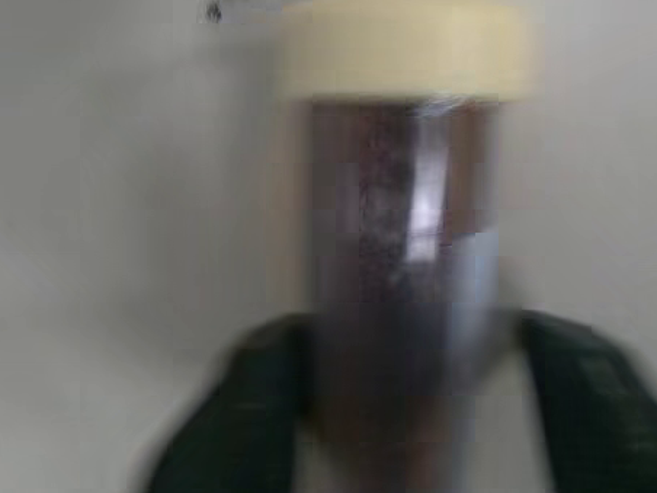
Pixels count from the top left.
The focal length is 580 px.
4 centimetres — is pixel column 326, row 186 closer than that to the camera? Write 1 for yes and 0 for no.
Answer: 0
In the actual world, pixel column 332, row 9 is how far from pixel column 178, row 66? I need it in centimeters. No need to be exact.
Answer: 4 centimetres
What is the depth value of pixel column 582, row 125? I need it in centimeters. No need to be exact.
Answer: 9 centimetres
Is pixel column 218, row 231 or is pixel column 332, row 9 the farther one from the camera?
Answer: Pixel column 218, row 231
